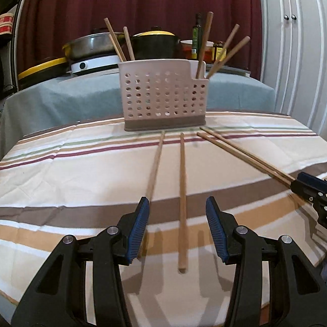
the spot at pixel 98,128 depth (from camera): 35.0 centimetres
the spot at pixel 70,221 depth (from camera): 14.9 centimetres
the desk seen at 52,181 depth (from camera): 20.2 centimetres
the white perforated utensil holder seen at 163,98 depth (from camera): 29.1 centimetres
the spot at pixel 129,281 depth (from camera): 10.2 centimetres
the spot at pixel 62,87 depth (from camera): 45.4 centimetres
